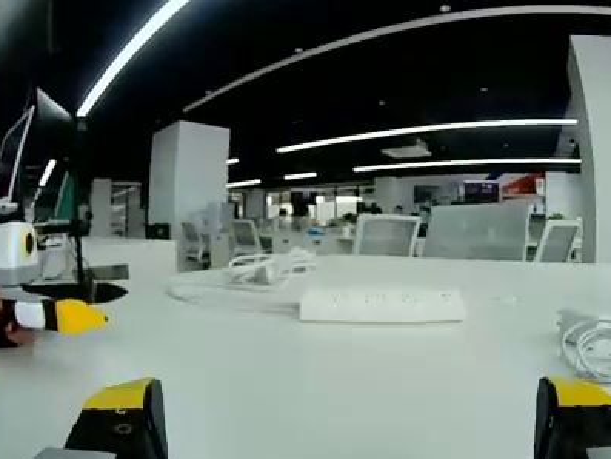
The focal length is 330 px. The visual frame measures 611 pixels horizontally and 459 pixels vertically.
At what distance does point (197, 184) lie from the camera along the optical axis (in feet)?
15.630

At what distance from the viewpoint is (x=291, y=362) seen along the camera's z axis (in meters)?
0.278

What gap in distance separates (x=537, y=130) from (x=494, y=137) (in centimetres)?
72.7

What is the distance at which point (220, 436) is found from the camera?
160 millimetres

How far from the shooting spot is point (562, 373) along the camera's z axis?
19.1cm

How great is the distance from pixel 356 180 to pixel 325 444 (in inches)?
181.99

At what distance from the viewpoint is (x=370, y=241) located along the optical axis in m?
1.984

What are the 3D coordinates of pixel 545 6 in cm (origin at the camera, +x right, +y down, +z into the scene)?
(181.4, -185.2, 160.6)

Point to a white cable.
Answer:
(597, 345)

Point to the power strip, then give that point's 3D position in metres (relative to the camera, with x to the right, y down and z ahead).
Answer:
(380, 304), at (0.090, 0.090, 0.379)

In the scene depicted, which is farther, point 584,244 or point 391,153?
point 391,153

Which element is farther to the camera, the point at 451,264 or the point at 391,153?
the point at 391,153

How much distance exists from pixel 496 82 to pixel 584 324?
3.947 m

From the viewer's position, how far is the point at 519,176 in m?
3.980

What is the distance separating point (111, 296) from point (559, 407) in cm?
62.1

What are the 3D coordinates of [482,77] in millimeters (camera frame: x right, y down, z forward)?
(1980, -1807, 3081)

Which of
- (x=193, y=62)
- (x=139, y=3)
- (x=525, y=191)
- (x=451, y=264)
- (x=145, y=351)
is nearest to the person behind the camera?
(x=145, y=351)

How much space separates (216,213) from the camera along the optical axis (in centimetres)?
413.9

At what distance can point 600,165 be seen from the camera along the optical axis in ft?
5.752
